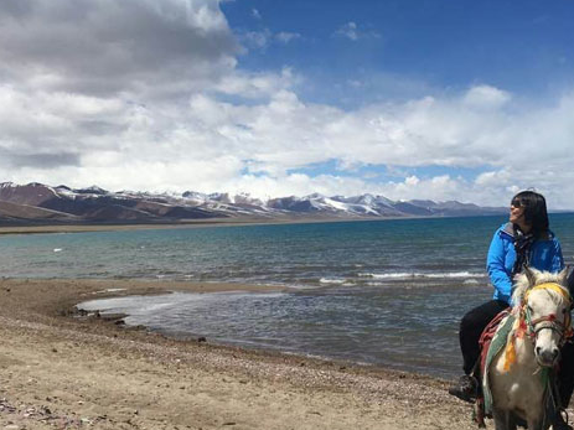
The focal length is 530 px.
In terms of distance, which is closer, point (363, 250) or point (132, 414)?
point (132, 414)

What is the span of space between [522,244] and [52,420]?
21.5 ft

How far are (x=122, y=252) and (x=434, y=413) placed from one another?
74223 millimetres

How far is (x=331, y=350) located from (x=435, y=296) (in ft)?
39.2

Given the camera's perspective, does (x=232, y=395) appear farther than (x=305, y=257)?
No

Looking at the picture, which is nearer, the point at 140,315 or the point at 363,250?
the point at 140,315

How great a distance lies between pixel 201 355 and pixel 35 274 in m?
38.2

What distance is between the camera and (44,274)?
157ft

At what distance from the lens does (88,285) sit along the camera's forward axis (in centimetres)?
3667

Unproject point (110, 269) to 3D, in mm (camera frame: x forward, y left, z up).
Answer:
(50742, 16917, -5307)

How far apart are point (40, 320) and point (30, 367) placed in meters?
10.6

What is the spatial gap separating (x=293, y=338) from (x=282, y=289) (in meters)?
13.9

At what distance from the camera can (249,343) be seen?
18.7m

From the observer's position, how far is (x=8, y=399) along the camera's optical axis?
864cm

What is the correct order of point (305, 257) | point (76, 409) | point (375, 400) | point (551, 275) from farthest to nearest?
1. point (305, 257)
2. point (375, 400)
3. point (76, 409)
4. point (551, 275)

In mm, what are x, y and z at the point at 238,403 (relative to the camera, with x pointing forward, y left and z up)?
(10598, 969, -3786)

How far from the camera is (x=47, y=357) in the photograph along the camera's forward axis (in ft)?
46.2

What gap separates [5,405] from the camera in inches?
314

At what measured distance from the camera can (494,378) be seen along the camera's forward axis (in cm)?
548

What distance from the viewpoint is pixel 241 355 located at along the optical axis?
16.1m

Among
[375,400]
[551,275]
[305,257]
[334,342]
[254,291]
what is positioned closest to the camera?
[551,275]

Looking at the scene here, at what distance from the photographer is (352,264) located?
49651 mm

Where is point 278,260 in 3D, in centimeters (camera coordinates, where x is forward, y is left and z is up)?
(5691, 94, -500)
